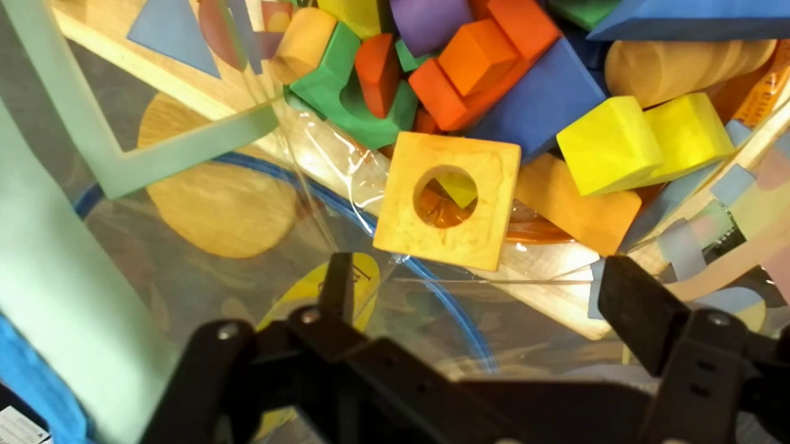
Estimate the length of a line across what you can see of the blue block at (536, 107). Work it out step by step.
Physical size ≈ 3.5 cm
Opposite edges: (515, 86), (560, 131)
Size in the image = √((560 - 515)² + (131 - 86)²) = 64 px
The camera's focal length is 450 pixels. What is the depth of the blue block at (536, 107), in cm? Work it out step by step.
Depth = focal length × physical size / size in the image = 450 × 3.5 / 64 = 24.6 cm
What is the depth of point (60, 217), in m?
0.157
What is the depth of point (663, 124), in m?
0.236
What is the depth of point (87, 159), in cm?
16.9
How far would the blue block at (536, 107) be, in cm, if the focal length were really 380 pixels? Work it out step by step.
Depth = focal length × physical size / size in the image = 380 × 3.5 / 64 = 20.8 cm
